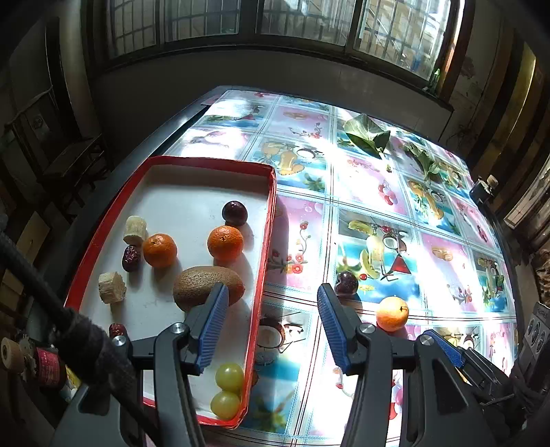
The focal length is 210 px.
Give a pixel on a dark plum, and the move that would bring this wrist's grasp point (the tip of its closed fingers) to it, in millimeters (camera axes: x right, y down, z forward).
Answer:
[234,213], offset (-41, -55, 97)

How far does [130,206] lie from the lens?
0.24 m

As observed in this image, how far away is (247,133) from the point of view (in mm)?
373

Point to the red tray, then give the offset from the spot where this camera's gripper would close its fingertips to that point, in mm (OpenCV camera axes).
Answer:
[266,241], offset (-5, -27, 72)

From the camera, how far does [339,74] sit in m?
0.91

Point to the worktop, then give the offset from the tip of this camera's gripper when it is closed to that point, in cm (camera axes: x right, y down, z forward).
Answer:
[447,213], offset (34.0, -7.2, 17.8)

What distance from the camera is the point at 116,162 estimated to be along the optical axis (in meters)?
1.46

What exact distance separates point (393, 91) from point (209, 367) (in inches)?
56.24

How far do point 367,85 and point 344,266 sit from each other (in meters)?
1.22

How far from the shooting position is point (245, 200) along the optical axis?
0.27 meters

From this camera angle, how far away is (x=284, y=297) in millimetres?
202

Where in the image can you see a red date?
(131, 258)

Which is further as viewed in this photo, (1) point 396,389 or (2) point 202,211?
(2) point 202,211

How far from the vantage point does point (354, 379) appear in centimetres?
15.5

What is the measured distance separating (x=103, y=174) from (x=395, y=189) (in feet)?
6.15

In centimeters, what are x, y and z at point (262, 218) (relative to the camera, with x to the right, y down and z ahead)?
(-1.3, -1.7, 25.3)

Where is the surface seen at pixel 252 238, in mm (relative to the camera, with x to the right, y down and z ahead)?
(-22, 7, 235)

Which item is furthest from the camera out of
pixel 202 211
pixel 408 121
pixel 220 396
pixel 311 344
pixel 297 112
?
pixel 408 121

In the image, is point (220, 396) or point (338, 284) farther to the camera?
point (338, 284)

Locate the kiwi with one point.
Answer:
[206,287]

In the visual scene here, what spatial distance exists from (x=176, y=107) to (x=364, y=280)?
1.53 m

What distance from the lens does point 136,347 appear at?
0.215 ft
